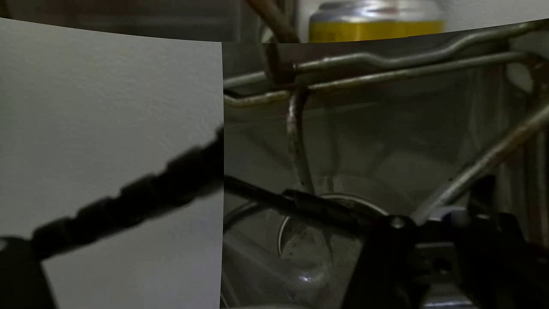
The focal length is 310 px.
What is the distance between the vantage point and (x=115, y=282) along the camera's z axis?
0.573ft

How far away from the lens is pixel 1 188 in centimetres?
14.2
